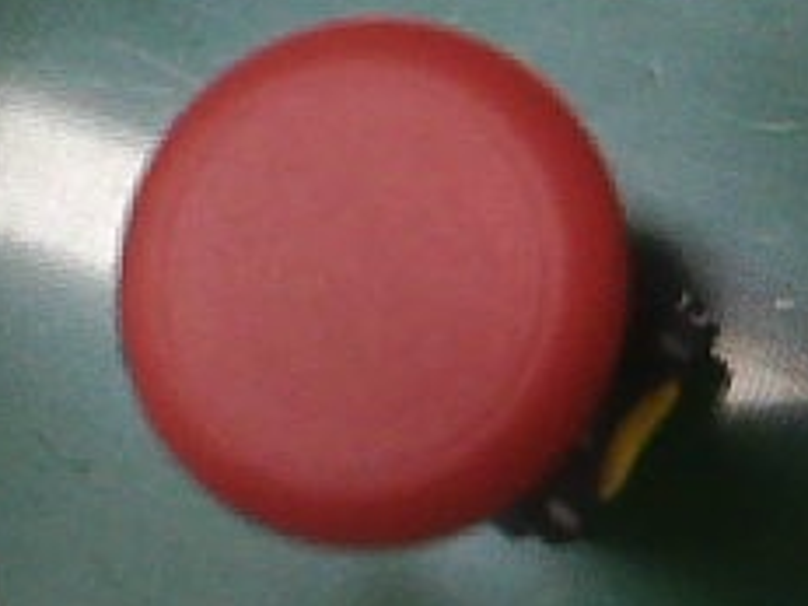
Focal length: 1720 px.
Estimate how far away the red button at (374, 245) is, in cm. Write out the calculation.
Actual span ≈ 3.4 cm
Opposite edges: (374, 19), (374, 544)
Apparent span = 544 - 19 = 525 px
Depth = focal length * actual span / apparent span = 1720 * 3.4 / 525 = 11.1 cm
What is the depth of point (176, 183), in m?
0.111
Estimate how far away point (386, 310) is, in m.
0.107
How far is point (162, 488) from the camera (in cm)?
19.8
